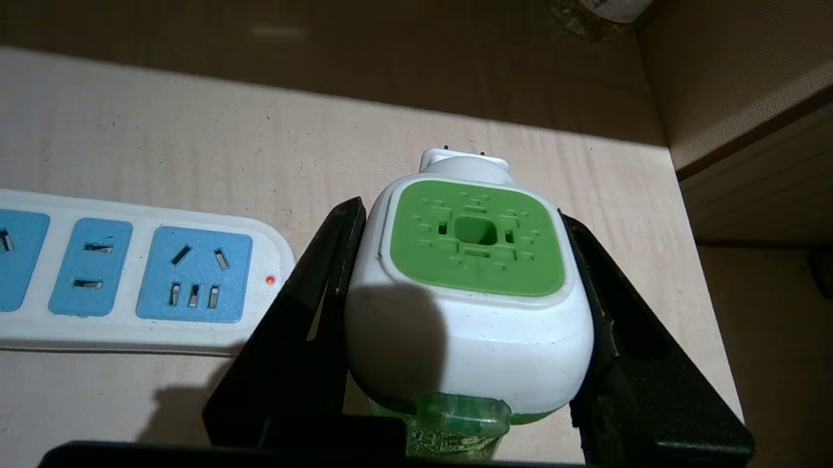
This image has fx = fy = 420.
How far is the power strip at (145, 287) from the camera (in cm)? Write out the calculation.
Actual size ≈ 5.5 cm
Edge pixels: (144, 351), (148, 206)
Size in pixels = √((148 − 144)² + (351 − 206)²) = 145 px
Distance from the camera = focal length × actual size ÷ size in pixels = 420 × 5.5 ÷ 145 = 15.9 cm
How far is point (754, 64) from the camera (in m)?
0.245
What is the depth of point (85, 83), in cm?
19.9
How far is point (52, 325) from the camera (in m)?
0.140
